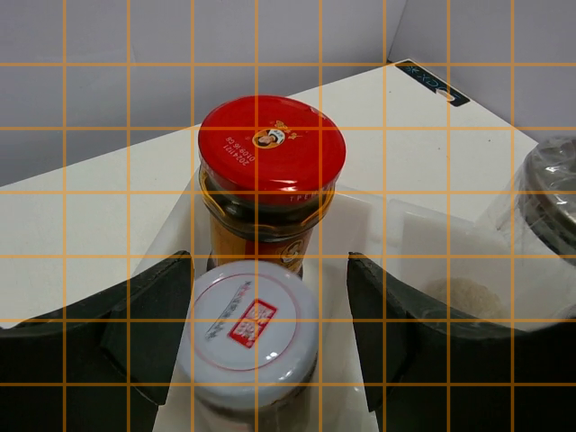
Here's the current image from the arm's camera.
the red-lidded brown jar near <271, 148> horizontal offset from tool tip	0.1cm to the right
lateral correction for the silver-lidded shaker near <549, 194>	right
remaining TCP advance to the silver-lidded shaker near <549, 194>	0.7cm
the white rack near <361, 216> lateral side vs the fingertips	right
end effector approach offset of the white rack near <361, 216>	5.8cm
